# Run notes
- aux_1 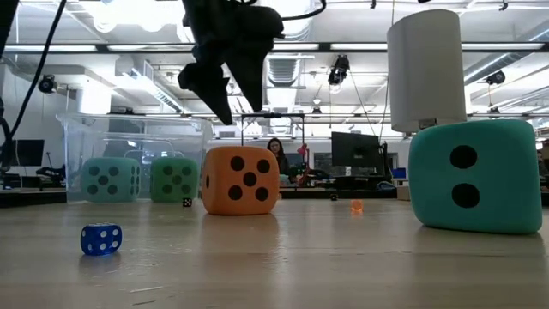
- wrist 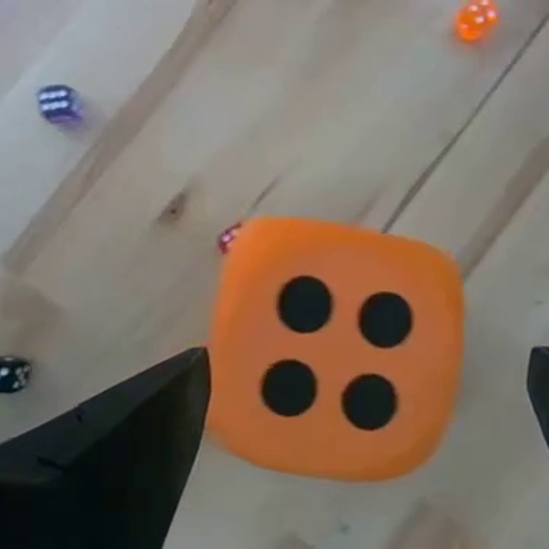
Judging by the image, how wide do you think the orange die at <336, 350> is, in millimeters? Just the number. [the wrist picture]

77

